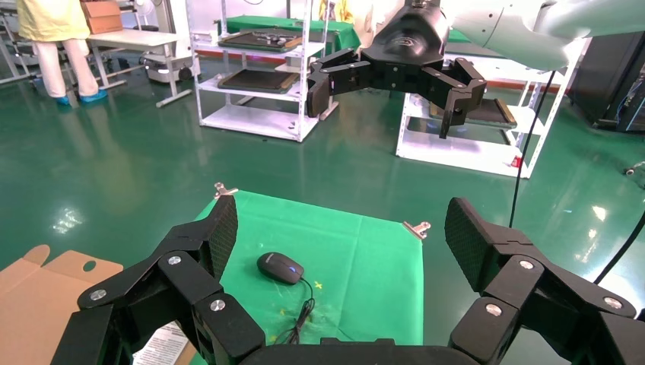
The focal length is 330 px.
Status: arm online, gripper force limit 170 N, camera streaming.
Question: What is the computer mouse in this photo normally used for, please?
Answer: Controlling a computer's pointer

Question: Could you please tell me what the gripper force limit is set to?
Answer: 170 N

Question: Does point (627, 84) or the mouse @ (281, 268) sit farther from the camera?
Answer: Point (627, 84) is further away.

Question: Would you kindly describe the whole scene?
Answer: Black gripper fingers frame the view of a green cloth with a black wired mouse on it, held by metal clips at its far corners. Another robot arm with a black gripper reaches in from above, and an open cardboard box is at the left. Behind are white shelving units, tables and a person in a yellow top standing on a shiny floor.

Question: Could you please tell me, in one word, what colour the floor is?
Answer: Green

